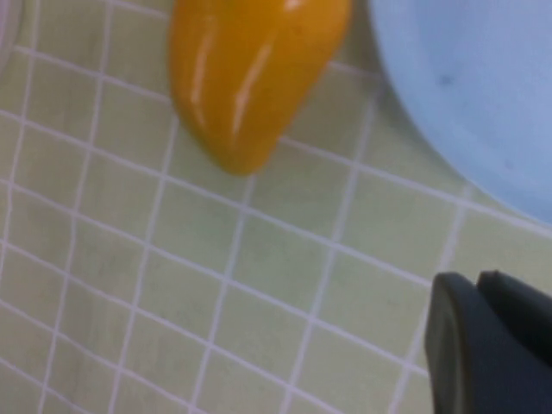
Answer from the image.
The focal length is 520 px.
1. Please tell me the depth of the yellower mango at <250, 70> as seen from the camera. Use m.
0.216
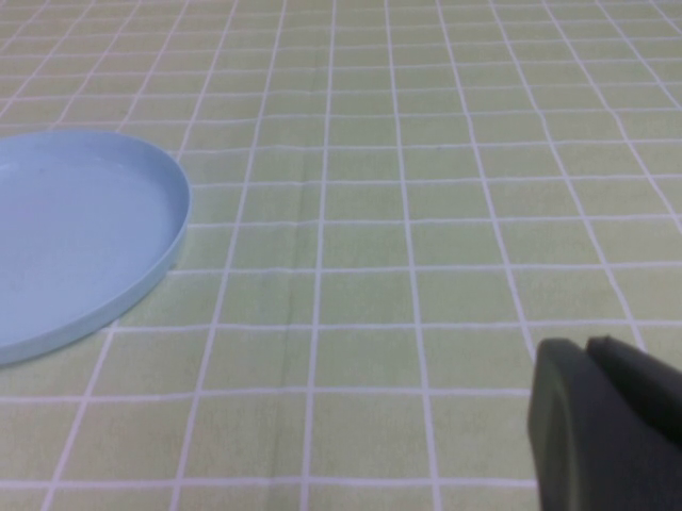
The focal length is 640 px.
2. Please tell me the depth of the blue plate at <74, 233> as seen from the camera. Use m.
0.338
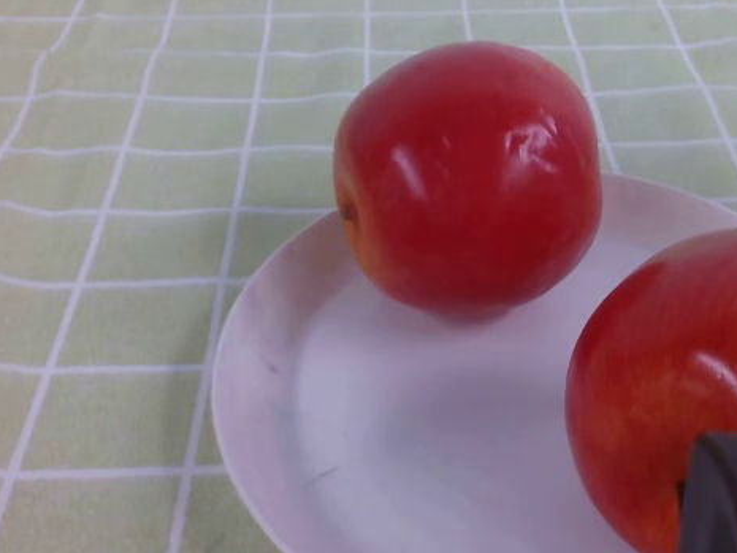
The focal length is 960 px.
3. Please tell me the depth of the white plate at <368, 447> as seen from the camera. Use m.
0.267
